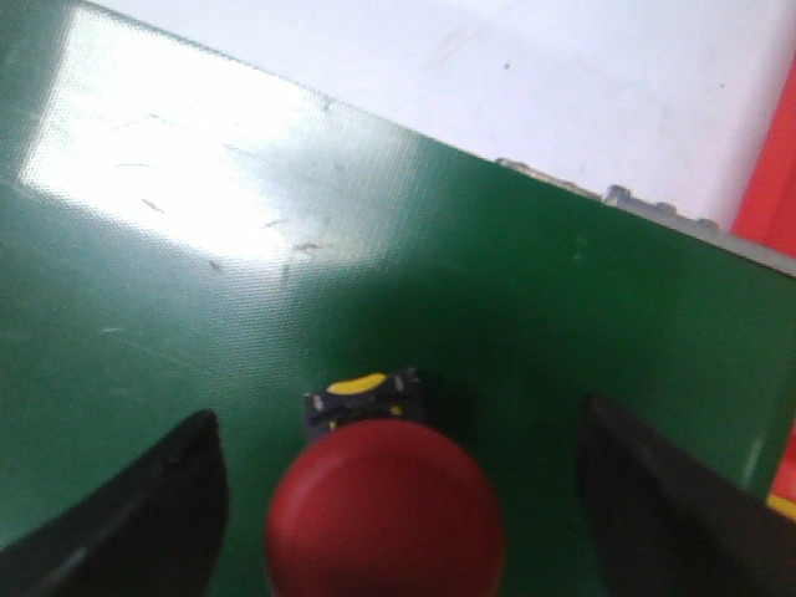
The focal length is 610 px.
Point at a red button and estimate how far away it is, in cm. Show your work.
Position in the image: (382, 510)
Endpoints: (270, 508), (498, 508)
Apparent size = 498 - 270 = 228 px
True size ≈ 3.9 cm
Distance from the camera = focal length * true size / apparent size = 610 * 3.9 / 228 = 10.4 cm
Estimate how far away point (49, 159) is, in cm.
16.6
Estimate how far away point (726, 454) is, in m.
0.179
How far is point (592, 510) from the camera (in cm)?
10.8
